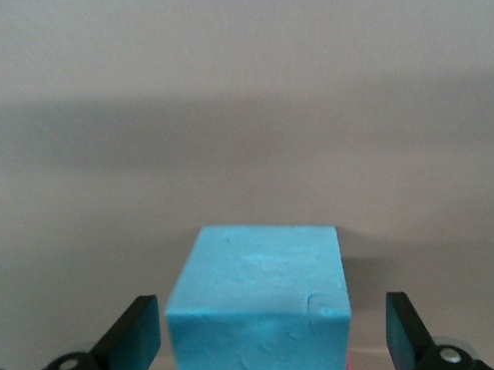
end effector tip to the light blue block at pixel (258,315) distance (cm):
3.6
